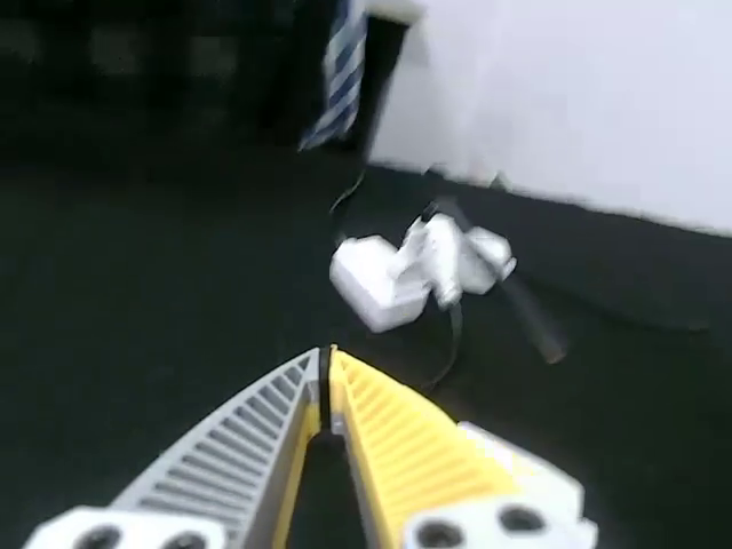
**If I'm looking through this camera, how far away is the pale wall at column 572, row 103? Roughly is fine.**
Depth: 123 cm.

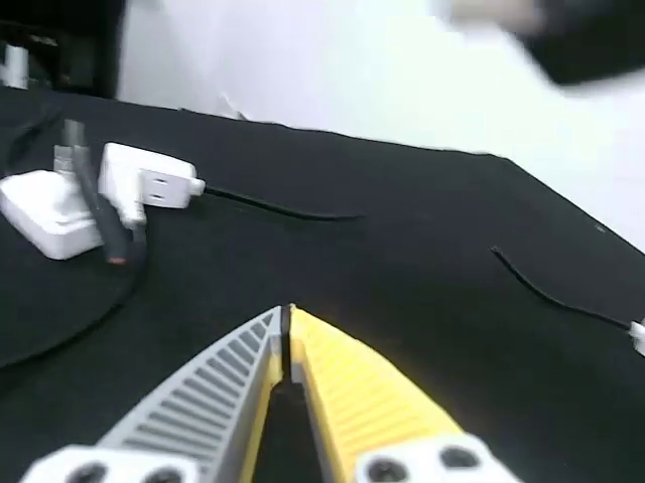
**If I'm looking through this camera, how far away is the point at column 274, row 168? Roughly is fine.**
Depth: 39 cm.

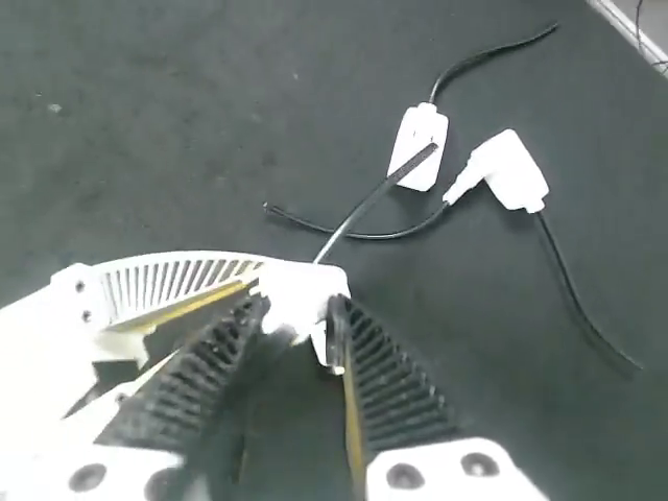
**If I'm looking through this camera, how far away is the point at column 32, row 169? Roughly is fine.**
Depth: 30 cm.

